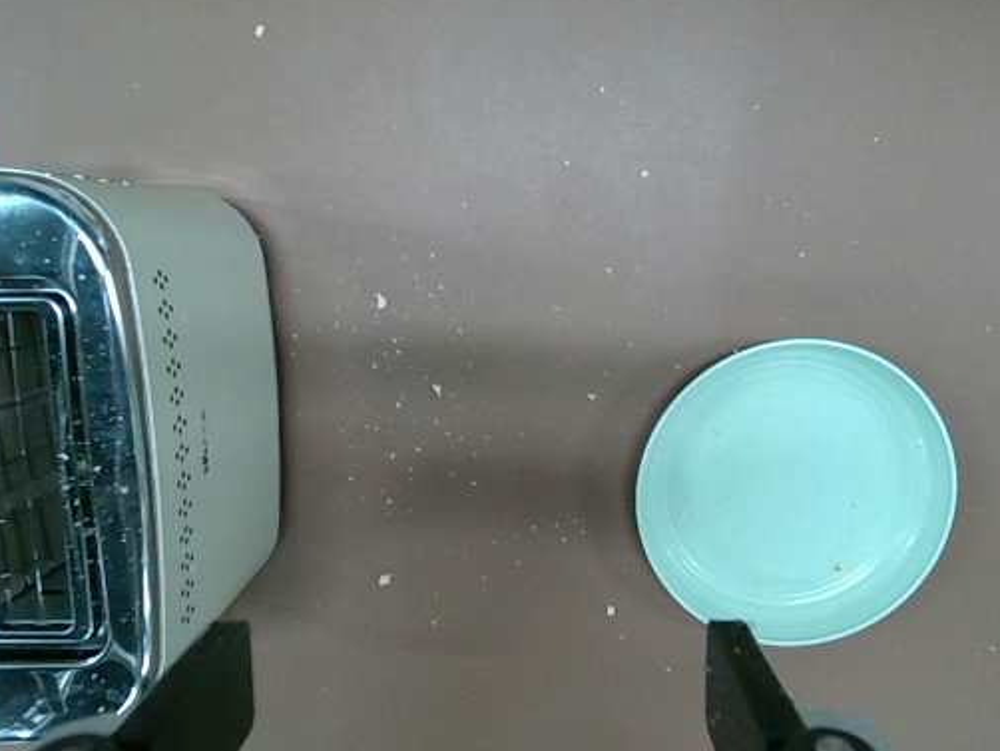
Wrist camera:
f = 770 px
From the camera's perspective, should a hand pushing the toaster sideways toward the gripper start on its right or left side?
left
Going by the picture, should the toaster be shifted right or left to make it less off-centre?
right
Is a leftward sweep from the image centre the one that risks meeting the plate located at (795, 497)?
no
